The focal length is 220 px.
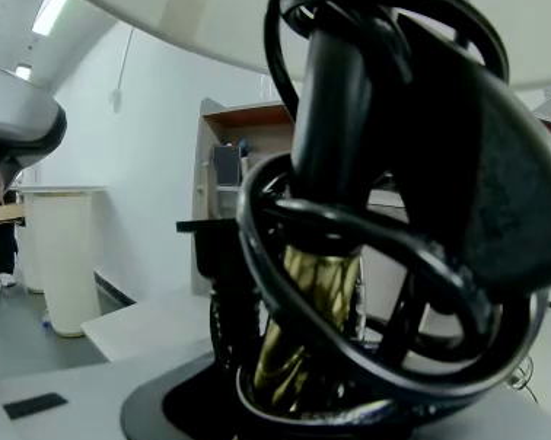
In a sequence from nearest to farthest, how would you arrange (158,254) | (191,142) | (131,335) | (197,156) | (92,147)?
1. (131,335)
2. (197,156)
3. (191,142)
4. (158,254)
5. (92,147)

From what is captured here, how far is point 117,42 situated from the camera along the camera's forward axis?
1094 millimetres

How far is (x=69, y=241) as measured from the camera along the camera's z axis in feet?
2.489

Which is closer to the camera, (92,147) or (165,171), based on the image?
(165,171)

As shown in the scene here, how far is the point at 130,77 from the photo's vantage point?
0.997 meters

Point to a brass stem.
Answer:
[279, 360]

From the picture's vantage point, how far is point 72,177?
1.368 meters

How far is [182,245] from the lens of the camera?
82.9 cm

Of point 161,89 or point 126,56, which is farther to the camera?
point 126,56

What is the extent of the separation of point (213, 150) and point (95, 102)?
56.23 inches

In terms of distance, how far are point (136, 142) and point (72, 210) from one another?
448 mm

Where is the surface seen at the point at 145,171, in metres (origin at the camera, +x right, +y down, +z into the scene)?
(-0.608, -0.232, 0.927)

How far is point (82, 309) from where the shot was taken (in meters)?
0.790

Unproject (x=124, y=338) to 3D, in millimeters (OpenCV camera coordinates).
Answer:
(-309, 242, 362)

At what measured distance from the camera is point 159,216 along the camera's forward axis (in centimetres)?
88.7

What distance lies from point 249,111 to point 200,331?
0.531 metres

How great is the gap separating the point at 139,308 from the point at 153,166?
25.39 inches

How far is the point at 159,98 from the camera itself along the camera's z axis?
0.868m
